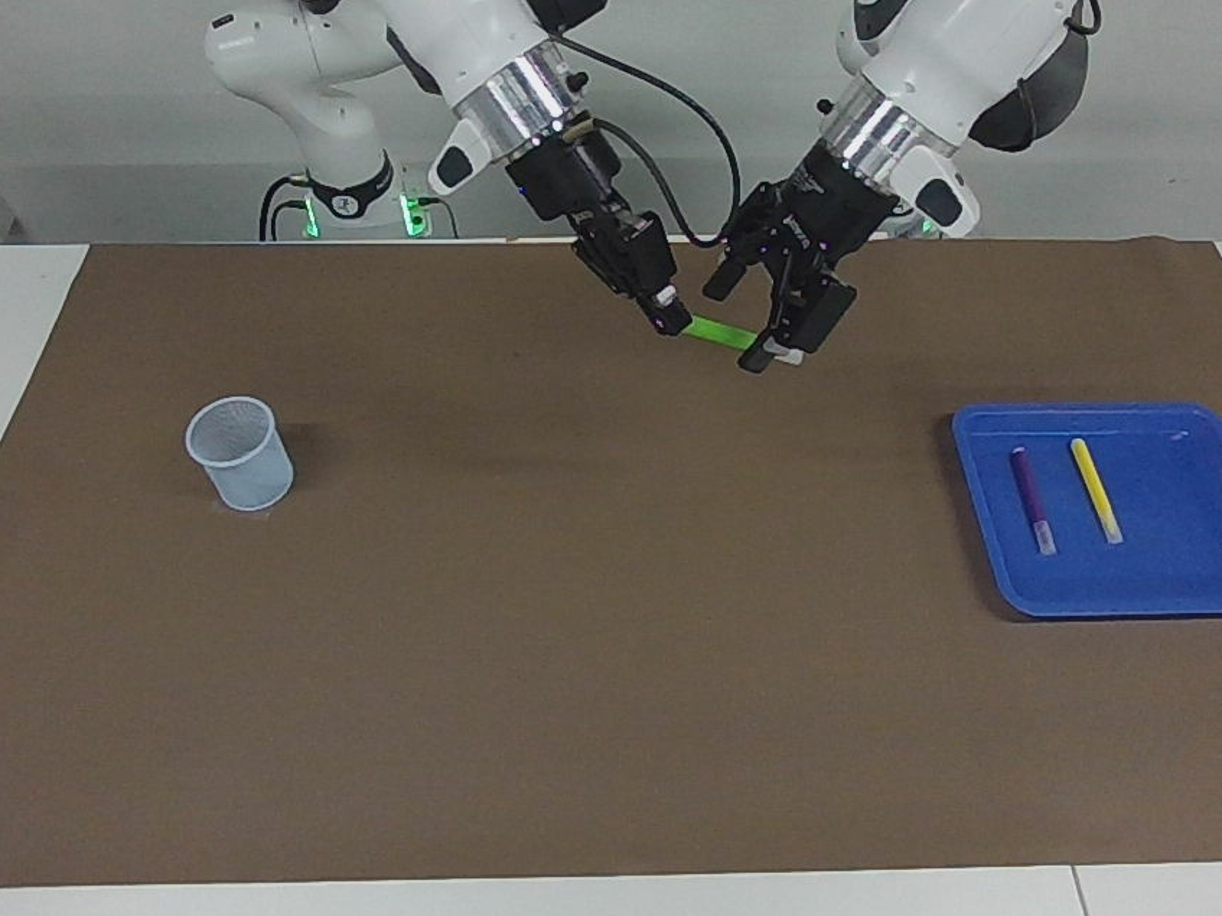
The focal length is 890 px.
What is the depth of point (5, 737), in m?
0.84
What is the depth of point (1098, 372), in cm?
111.9
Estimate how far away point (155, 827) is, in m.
0.80
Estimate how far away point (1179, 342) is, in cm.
116.0
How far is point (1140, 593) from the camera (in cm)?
94.6
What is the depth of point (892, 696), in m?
0.88
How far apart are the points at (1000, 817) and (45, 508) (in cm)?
103.7
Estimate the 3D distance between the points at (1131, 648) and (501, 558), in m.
0.66
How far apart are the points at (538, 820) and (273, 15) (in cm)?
96.3
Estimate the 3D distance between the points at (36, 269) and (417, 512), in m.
0.67
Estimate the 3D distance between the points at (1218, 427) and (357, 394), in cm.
103.7
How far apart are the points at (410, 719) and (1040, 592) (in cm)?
66.2
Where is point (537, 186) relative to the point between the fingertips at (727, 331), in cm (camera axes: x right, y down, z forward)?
-14.6, -9.4, -9.4
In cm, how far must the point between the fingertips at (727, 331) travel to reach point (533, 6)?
28.9
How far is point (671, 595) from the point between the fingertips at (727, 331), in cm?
34.1
